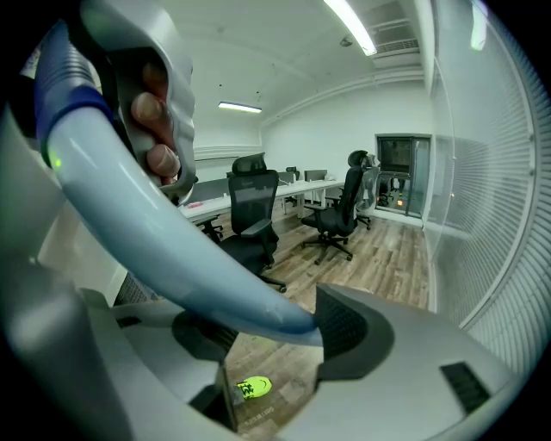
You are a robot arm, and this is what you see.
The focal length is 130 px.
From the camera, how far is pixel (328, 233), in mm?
About 1747 millimetres from the camera.
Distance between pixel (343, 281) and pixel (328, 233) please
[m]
My estimate is 0.675 metres.
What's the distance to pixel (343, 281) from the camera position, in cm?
Maybe 128.6 centimetres.
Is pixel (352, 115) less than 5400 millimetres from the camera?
yes
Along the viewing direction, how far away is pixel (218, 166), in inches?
Depth: 186.3 inches.
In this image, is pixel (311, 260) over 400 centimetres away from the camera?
no
